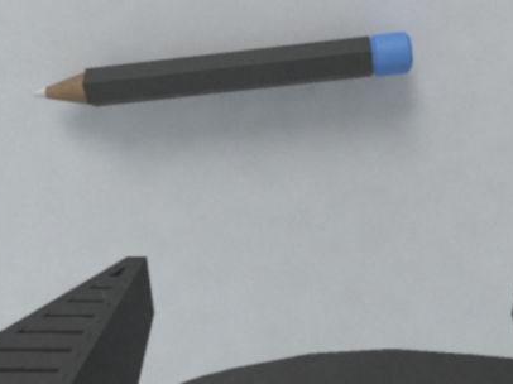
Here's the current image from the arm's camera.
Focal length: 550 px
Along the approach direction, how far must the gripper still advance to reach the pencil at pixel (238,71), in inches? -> about 1.2 in
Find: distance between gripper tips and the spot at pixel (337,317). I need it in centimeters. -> about 5.9 cm
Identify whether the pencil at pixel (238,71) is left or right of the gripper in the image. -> left
